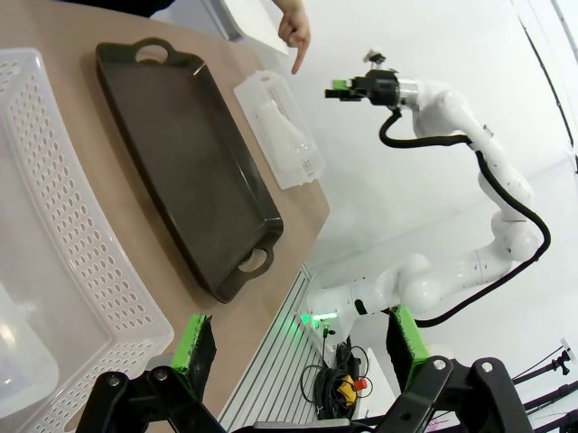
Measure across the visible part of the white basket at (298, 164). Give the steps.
True span: about 27.8 cm
Opposite edges: (253, 74), (306, 182)
Apparent span = sqrt((306 - 253)^2 + (182 - 74)^2) = 120 px
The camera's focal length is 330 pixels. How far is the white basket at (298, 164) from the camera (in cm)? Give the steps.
Distance = focal length * true span / apparent span = 330 * 27.8 / 120 = 76.5 cm
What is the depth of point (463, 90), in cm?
132.8
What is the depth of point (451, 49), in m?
1.266
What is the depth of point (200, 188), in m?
0.491
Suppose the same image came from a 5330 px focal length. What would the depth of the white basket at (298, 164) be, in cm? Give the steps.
Distance = focal length * true span / apparent span = 5330 * 27.8 / 120 = 1234.8 cm
